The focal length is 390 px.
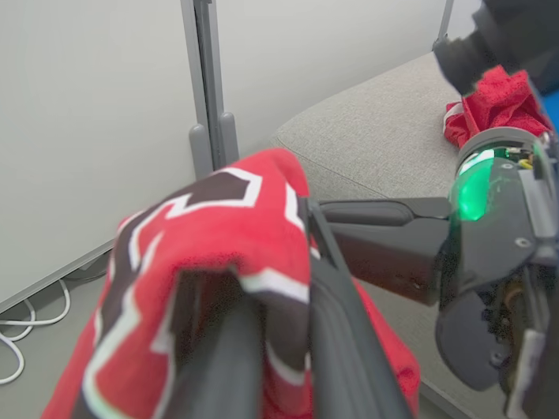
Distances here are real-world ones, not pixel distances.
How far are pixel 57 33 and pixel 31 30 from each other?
32 mm

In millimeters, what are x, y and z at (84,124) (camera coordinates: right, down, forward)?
(-318, -140, 628)

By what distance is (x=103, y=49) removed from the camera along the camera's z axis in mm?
595

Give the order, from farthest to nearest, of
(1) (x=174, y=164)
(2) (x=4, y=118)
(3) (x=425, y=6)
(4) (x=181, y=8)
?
(3) (x=425, y=6), (1) (x=174, y=164), (4) (x=181, y=8), (2) (x=4, y=118)

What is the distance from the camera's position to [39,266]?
68.6 centimetres

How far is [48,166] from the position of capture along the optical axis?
61.9 cm

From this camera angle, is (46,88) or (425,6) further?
(425,6)

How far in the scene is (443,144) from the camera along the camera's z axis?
48.5 cm

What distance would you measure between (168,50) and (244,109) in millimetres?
246

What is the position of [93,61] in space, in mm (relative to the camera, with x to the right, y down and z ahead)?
(-290, -232, 593)

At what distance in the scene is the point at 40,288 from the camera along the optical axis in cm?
70.9

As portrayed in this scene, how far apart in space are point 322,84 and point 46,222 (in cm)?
74.7

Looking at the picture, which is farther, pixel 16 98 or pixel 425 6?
pixel 425 6

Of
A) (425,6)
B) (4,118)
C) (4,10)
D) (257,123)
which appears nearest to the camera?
(4,10)

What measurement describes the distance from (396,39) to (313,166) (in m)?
0.942

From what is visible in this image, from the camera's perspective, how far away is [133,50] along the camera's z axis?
63.1cm

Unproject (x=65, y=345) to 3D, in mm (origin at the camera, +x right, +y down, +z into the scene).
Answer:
(-371, 236, 688)

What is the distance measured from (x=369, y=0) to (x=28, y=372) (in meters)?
1.144

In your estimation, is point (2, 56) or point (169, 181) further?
point (169, 181)

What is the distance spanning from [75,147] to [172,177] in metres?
0.217

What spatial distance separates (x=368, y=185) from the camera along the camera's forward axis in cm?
46.9

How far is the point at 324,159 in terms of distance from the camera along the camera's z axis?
1.686ft

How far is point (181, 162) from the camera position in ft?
2.692
